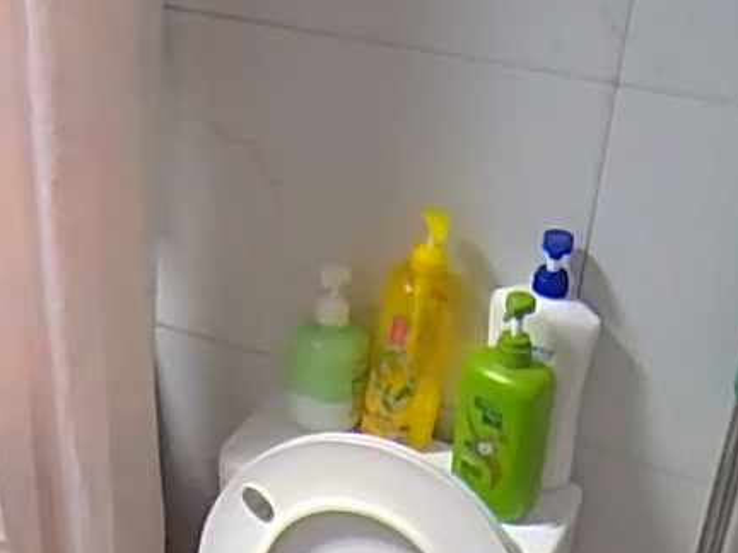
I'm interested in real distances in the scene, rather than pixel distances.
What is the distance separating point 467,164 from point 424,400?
262 mm

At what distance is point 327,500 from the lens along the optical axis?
100.6 centimetres

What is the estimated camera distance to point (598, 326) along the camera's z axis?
1020 mm

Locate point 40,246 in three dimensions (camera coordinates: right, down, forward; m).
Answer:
(-0.291, -0.026, 0.910)

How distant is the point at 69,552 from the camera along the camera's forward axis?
3.604 feet

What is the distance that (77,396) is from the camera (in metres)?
1.021

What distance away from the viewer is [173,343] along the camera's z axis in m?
1.293

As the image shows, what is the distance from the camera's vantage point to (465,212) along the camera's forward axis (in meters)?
1.146

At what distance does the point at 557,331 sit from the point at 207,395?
1.707 ft

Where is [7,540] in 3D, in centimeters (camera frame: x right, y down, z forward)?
(-37.4, 27.3, 106.5)

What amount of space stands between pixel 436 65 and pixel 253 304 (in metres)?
0.383

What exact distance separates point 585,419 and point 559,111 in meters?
0.335

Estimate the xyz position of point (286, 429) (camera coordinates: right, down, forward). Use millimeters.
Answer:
(-92, 169, 1137)

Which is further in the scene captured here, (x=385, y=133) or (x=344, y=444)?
(x=385, y=133)

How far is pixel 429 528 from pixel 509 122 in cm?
42.8

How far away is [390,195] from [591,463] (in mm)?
381

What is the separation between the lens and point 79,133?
894 mm

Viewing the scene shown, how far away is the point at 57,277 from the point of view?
93.3cm

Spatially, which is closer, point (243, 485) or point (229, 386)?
point (243, 485)

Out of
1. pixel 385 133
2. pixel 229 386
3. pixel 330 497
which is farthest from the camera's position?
pixel 229 386

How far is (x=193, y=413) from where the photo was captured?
1360 mm

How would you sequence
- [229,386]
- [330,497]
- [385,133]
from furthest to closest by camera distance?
[229,386] > [385,133] > [330,497]
